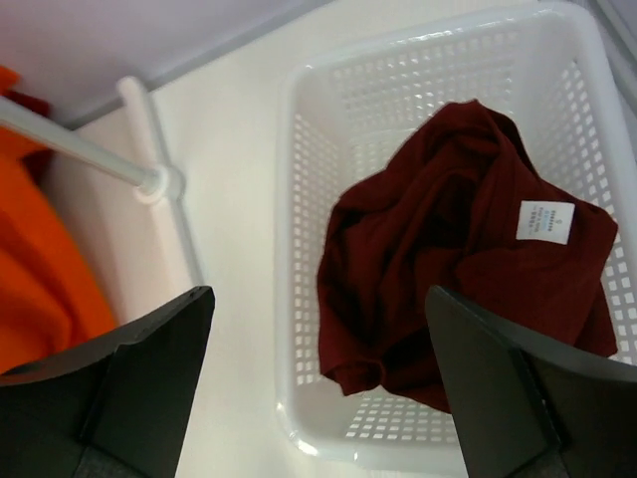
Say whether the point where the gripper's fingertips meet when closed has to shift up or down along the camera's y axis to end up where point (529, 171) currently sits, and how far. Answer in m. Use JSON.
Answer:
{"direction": "up", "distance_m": 0.074}

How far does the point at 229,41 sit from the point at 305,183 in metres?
0.331

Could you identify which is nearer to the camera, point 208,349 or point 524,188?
point 524,188

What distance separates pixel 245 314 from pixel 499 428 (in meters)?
0.380

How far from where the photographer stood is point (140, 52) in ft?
1.819

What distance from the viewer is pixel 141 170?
46.7cm

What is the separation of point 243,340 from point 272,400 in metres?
0.073

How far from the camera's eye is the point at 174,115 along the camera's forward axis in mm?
551

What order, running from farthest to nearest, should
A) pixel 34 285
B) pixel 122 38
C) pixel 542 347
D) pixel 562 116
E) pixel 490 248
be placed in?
pixel 122 38, pixel 34 285, pixel 562 116, pixel 490 248, pixel 542 347

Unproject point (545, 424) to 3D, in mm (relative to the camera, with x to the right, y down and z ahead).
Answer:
(41, 33, 70)

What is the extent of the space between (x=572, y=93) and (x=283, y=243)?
275 mm

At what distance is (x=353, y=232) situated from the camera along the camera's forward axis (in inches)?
13.42

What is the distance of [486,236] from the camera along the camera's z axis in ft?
0.945

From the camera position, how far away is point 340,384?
0.310 metres

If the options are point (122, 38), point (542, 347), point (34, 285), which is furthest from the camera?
point (122, 38)

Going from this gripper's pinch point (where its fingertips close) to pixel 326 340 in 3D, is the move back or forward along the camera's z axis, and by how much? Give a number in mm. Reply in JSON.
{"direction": "forward", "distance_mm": 149}

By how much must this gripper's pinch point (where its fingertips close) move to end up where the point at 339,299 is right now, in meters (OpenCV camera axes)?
(0.016, 0.026, 0.168)

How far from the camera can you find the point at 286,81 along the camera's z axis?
0.373m

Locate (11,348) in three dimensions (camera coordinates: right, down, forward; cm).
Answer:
(-31.5, 10.6, 39.0)

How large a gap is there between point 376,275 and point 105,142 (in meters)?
0.488

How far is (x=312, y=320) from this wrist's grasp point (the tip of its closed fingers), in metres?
0.192

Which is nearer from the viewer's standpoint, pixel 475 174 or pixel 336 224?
pixel 475 174

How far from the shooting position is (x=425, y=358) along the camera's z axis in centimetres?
31.4

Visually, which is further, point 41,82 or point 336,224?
point 41,82

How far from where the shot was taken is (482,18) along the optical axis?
13.32 inches

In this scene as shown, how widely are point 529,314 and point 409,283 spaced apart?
90 millimetres

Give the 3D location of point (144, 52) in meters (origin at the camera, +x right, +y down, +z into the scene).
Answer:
(-0.256, -0.275, 0.556)
